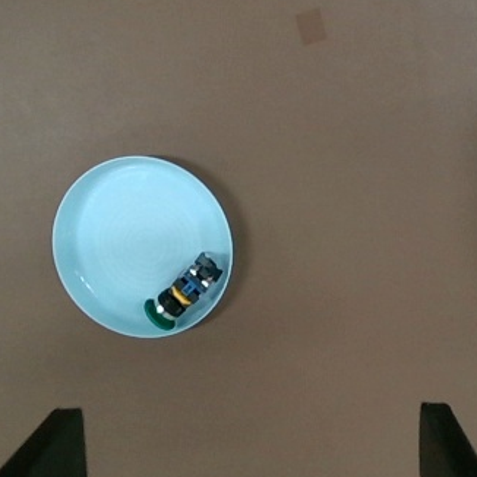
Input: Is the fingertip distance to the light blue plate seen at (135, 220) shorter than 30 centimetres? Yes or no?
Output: No
